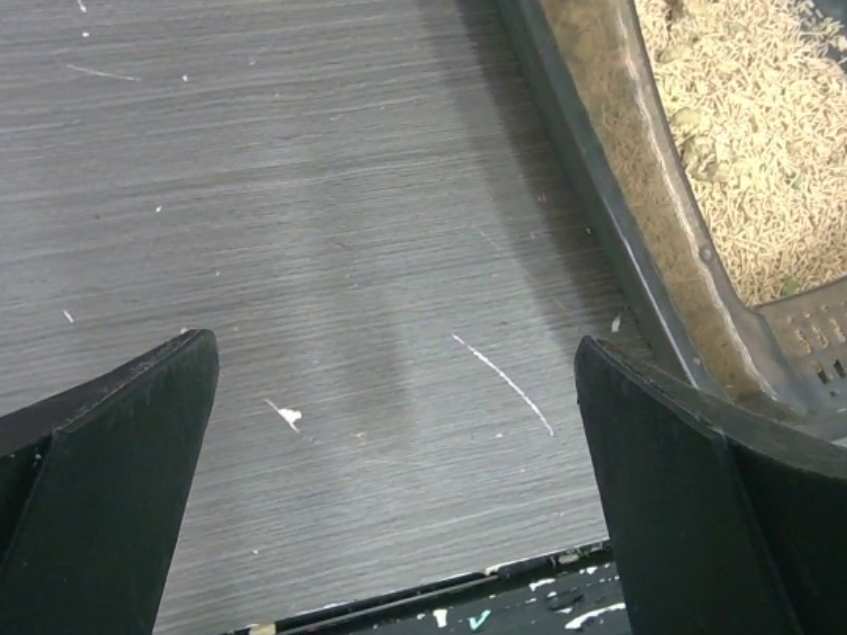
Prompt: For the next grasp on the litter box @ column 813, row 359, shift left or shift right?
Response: right

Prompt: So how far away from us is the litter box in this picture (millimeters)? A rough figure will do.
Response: 283

